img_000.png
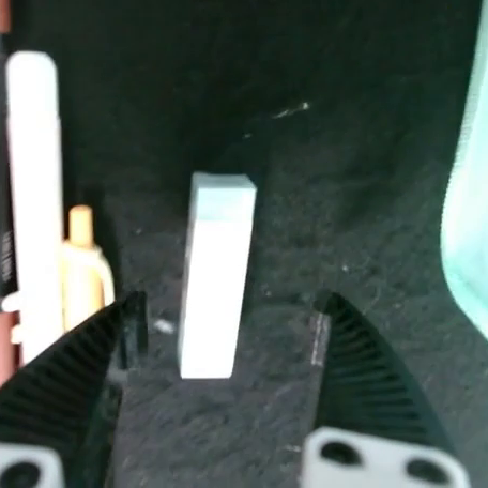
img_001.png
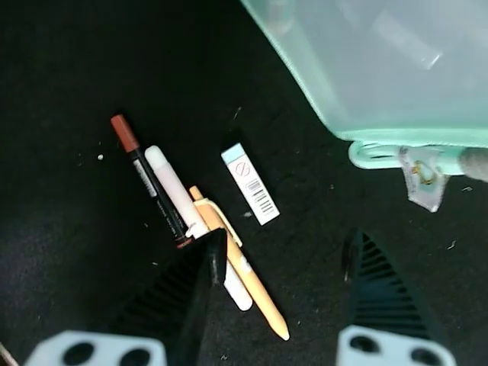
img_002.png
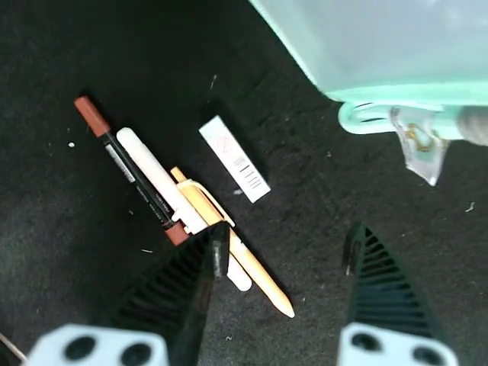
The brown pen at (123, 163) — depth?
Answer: 234 millimetres
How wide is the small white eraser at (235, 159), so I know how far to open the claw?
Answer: 17 millimetres
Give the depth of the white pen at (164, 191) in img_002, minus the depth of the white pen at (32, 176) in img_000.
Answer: 103 millimetres
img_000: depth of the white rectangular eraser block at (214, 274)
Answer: 147 millimetres
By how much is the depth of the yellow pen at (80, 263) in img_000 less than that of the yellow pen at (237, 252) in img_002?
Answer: 106 millimetres
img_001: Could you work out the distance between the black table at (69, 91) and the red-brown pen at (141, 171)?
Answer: 73 millimetres
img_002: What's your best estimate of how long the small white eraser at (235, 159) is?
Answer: 65 millimetres
